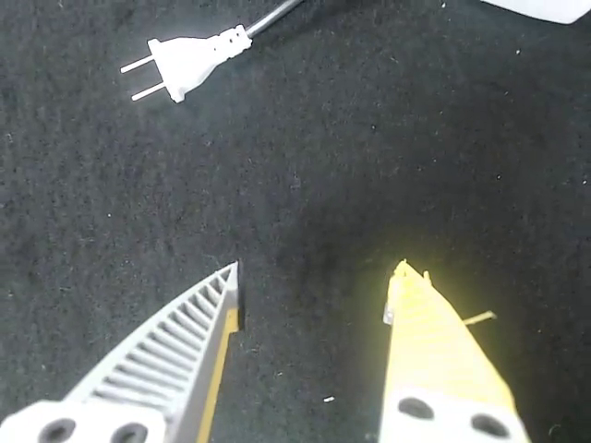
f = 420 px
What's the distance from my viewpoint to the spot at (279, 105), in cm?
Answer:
From where the picture was taken, the spot at (279, 105) is about 18.0 centimeters away.
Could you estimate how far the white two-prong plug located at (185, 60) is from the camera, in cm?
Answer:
Along the camera's viewing axis, the white two-prong plug located at (185, 60) is 17.1 centimeters out.
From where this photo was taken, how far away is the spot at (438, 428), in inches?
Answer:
From the lens, the spot at (438, 428) is about 2.8 inches away.
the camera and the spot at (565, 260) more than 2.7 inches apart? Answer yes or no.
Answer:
yes
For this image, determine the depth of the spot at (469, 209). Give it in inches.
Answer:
The spot at (469, 209) appears at a camera distance of 6.7 inches.
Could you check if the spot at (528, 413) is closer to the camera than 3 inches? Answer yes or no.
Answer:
no
